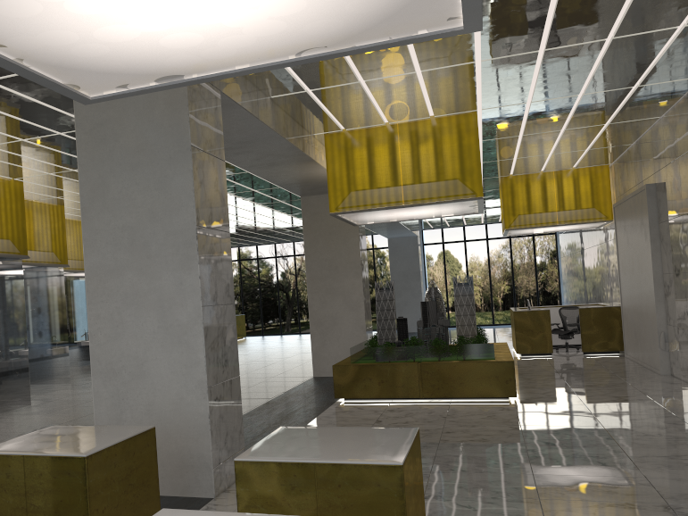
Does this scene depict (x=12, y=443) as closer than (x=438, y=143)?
Yes

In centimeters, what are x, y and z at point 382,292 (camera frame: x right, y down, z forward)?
(88, 85, 1957)

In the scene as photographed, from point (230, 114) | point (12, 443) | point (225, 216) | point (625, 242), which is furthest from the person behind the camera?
point (625, 242)

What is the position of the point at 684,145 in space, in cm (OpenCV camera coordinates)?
(662, -224, 1774)

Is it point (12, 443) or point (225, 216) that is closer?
point (12, 443)

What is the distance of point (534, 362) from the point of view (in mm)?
24972

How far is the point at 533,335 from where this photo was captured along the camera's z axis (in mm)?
26755

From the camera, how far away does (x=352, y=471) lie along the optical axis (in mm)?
5829

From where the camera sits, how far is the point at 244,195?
1015 inches

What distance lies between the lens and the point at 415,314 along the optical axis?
148 ft

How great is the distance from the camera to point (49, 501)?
20.4ft

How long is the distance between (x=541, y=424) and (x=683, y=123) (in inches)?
292

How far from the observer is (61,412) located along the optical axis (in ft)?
55.3

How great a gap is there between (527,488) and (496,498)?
613mm

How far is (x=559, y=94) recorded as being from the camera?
52.5ft

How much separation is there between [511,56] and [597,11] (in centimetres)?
179

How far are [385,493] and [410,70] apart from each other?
8660 millimetres

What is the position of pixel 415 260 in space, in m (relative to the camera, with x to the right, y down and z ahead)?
(3.78, 0.15, 45.09)

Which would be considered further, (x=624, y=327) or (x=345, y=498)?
(x=624, y=327)

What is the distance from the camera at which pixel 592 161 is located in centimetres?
2563

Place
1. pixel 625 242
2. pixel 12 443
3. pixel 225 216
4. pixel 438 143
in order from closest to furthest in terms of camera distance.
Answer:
pixel 12 443, pixel 225 216, pixel 438 143, pixel 625 242

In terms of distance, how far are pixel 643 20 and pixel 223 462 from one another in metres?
8.37

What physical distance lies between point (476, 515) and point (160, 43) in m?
5.98
